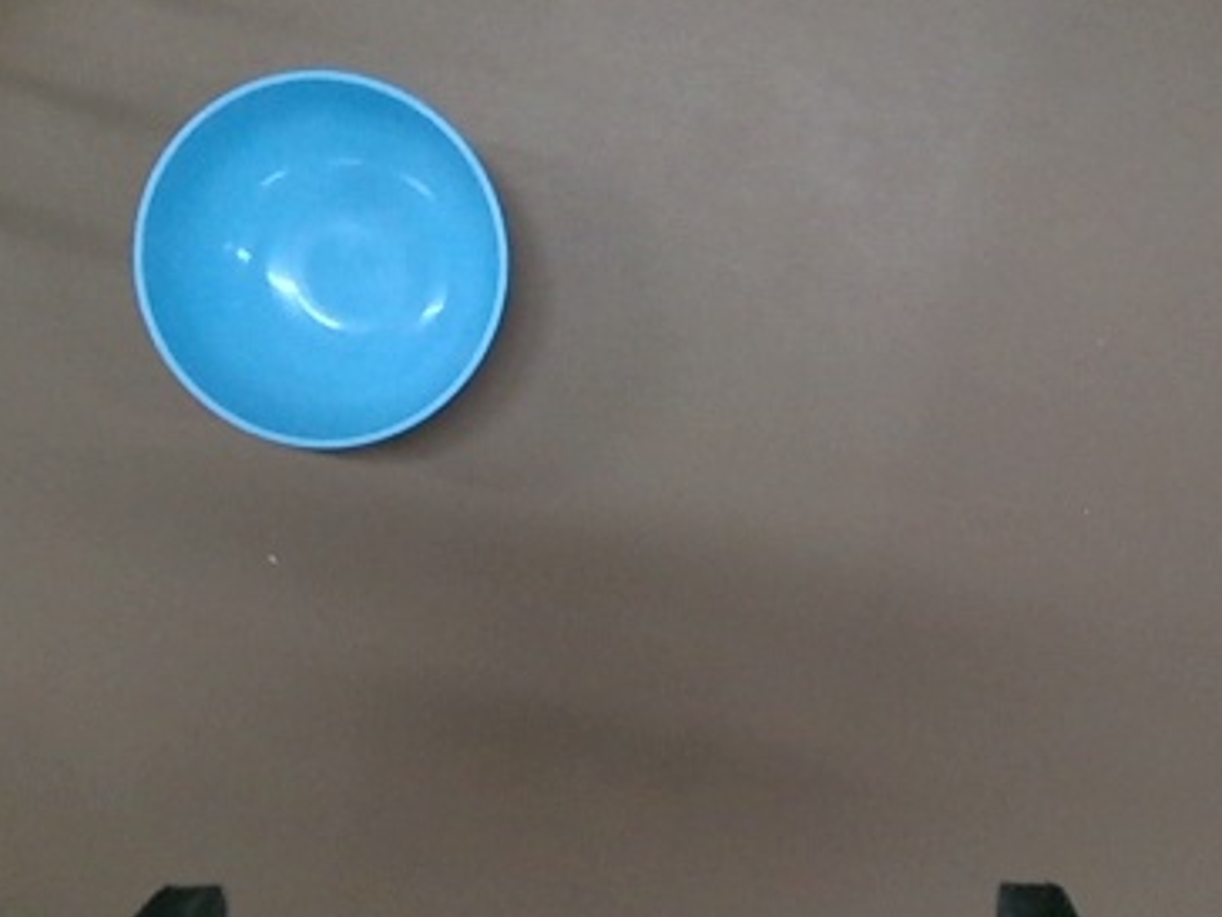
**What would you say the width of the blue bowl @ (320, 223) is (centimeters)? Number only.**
13.3

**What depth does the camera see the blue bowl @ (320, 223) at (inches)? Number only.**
19.7

